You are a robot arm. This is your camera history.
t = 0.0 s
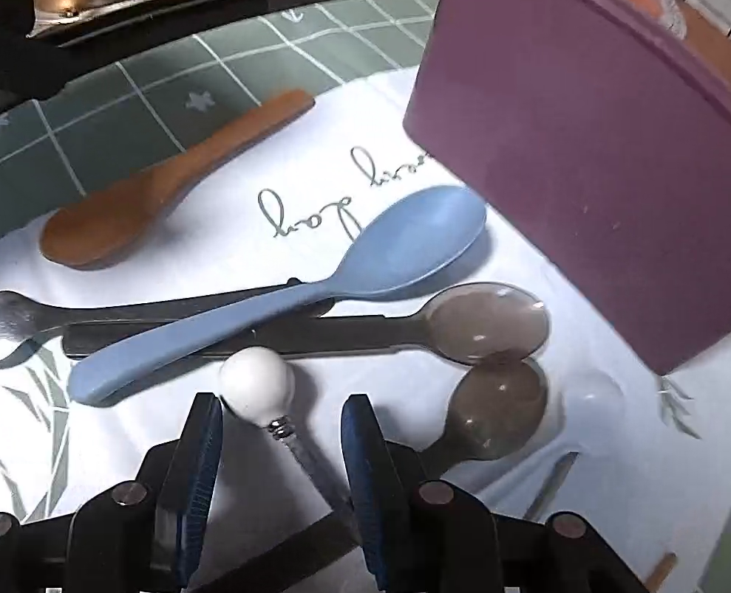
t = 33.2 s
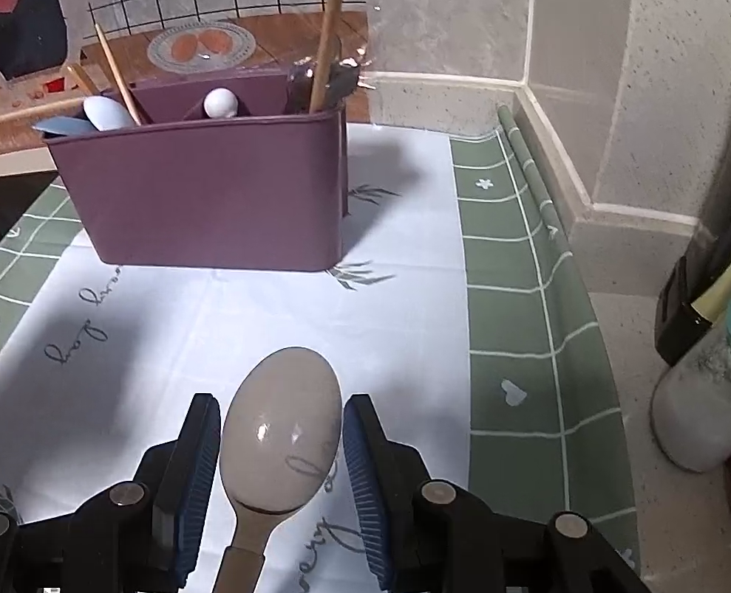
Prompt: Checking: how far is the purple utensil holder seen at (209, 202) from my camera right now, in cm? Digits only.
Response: 24.7

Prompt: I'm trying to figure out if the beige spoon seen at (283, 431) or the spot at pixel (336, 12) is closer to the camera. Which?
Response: beige spoon seen at (283, 431)

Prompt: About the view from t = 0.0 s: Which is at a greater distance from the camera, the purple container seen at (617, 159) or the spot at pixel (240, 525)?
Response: purple container seen at (617, 159)

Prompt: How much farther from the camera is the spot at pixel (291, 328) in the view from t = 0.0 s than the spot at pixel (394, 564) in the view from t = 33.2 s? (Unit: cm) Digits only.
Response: 7.8

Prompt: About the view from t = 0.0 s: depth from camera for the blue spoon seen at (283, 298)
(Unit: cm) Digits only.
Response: 14.4

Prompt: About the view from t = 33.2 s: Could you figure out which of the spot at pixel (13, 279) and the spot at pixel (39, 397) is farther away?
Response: spot at pixel (13, 279)

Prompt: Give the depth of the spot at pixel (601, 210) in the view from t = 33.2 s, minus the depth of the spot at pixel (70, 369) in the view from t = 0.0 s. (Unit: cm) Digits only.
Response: 12.5

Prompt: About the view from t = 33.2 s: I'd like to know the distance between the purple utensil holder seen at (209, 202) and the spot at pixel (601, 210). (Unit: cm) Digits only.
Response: 23.3

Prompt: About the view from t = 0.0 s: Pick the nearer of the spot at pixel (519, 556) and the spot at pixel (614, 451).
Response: spot at pixel (519, 556)

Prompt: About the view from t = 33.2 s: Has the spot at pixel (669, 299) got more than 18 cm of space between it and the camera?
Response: Yes

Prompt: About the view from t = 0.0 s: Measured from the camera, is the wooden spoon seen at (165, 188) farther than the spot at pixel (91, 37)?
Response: No

